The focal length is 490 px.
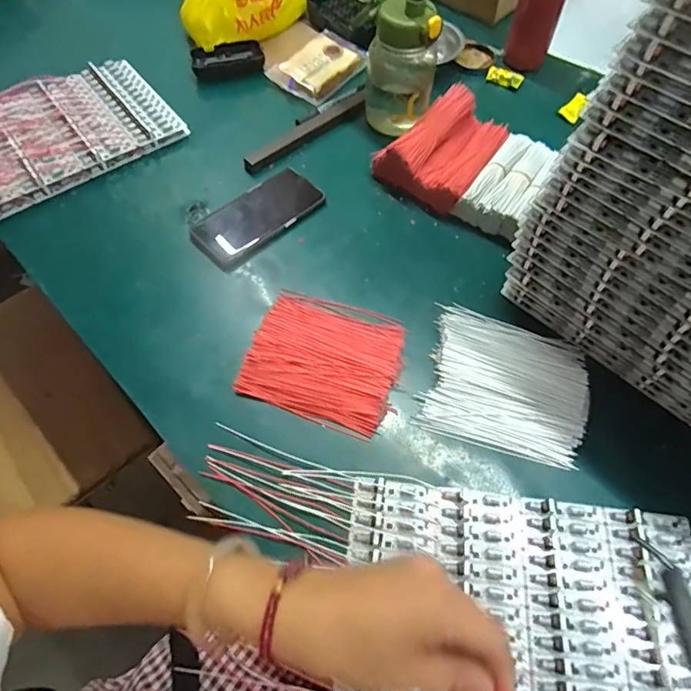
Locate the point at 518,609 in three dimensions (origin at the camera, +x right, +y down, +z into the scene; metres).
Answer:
(0.141, 0.215, 0.399)

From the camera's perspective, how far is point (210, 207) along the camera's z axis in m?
0.609

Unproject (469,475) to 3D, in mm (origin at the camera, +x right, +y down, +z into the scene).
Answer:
(116, 121, 455)

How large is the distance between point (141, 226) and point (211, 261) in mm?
101

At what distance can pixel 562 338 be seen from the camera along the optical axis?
1.758ft

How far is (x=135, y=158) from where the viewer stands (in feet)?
2.118

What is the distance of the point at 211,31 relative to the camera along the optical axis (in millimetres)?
725

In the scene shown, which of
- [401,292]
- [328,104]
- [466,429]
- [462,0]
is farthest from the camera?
[462,0]

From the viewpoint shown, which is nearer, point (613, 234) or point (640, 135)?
point (640, 135)

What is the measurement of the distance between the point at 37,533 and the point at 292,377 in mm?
239

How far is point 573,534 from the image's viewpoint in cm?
42.8

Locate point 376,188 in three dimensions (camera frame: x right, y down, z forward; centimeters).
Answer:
(4.1, -20.4, 63.6)

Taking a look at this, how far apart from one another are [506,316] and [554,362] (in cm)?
7.6

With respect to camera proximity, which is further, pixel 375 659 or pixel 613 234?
pixel 613 234

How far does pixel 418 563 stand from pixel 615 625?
244mm

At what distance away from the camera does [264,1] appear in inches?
28.32

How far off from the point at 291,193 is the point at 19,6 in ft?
2.319

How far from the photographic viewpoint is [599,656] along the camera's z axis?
383 mm

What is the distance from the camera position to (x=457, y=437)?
0.472 meters

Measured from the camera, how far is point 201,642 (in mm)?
461

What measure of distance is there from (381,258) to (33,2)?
0.847 metres

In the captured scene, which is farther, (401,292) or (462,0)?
(462,0)

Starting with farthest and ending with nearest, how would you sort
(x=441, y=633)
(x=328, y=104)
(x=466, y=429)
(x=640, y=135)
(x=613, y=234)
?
(x=328, y=104) > (x=466, y=429) > (x=613, y=234) > (x=640, y=135) > (x=441, y=633)
